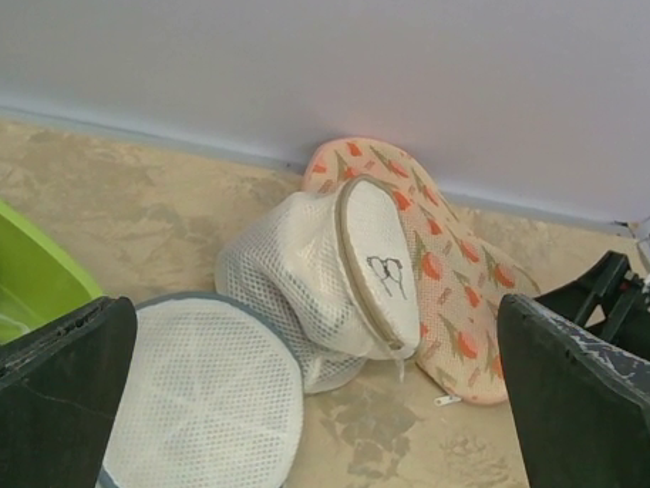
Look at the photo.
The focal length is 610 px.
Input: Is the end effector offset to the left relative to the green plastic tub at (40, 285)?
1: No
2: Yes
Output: 1: No
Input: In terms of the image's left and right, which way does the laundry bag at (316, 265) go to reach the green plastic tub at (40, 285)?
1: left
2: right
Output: 1: left
